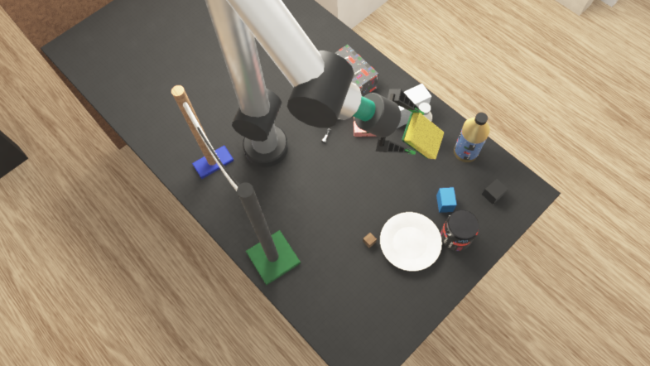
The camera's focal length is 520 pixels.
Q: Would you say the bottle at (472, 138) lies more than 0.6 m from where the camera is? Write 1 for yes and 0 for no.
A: 1
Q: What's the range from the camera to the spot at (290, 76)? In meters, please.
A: 0.91 m
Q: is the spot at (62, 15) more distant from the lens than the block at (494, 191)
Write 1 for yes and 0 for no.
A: 1
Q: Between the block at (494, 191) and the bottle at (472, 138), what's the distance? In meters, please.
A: 0.16 m
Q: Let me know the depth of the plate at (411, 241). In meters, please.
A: 1.34 m
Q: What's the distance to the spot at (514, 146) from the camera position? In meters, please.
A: 2.21 m
